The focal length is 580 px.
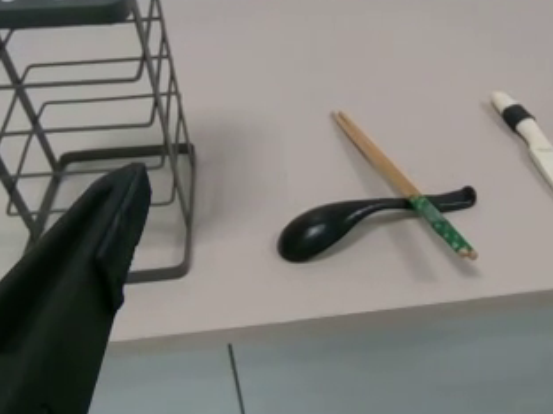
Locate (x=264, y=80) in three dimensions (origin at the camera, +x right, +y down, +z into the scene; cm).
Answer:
(-1.1, -13.7, 63.4)

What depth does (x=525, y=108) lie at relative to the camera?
56.2cm

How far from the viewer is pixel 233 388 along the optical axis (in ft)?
1.48

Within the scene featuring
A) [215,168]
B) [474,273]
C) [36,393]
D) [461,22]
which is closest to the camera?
[36,393]

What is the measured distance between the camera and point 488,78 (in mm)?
613

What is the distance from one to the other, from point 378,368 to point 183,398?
0.503 ft

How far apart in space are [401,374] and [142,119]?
13.55 inches

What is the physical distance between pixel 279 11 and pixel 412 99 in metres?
0.27

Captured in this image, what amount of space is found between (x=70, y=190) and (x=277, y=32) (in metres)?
0.34

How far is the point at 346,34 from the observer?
70.9 centimetres

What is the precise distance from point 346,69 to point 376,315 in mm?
340

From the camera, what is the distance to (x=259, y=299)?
40.3 cm

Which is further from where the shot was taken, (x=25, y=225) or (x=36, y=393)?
(x=25, y=225)

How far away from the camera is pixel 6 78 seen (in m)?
0.66

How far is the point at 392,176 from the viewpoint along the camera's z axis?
467 millimetres

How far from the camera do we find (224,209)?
47.6 cm

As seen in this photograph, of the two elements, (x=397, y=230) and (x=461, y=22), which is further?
(x=461, y=22)

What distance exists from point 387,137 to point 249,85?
0.558 ft

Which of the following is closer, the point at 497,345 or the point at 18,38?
the point at 497,345

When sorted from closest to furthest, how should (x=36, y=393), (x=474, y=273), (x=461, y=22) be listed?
1. (x=36, y=393)
2. (x=474, y=273)
3. (x=461, y=22)

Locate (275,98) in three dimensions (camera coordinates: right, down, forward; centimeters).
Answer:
(0.1, -11.2, 60.3)

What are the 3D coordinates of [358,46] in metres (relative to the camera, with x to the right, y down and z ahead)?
(0.099, -0.190, 0.682)

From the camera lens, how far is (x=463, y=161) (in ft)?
1.65
